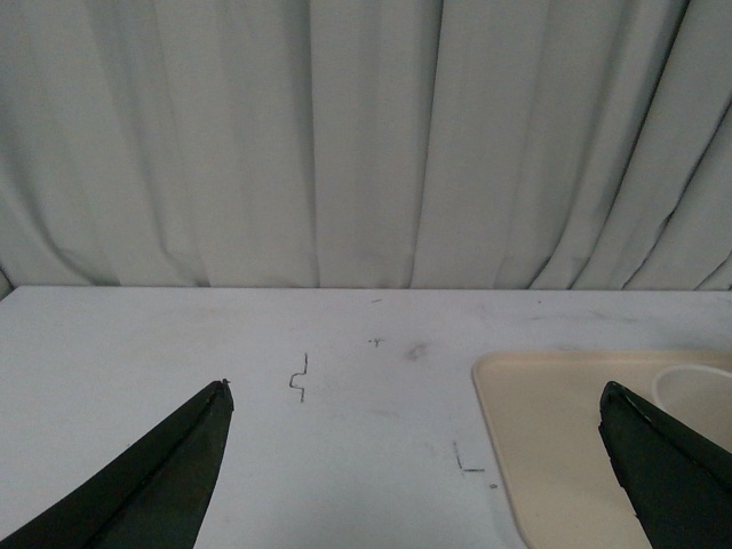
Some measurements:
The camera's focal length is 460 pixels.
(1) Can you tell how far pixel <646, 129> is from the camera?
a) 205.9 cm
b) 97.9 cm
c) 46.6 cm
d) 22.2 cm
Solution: c
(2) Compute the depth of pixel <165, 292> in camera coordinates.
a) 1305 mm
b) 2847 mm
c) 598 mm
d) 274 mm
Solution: c
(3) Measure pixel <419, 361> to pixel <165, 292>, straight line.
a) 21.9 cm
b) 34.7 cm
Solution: b
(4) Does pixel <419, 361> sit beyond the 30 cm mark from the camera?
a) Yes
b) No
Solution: a
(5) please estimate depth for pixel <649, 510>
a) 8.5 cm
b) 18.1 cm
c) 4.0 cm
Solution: a
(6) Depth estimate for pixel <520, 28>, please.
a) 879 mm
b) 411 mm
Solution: b
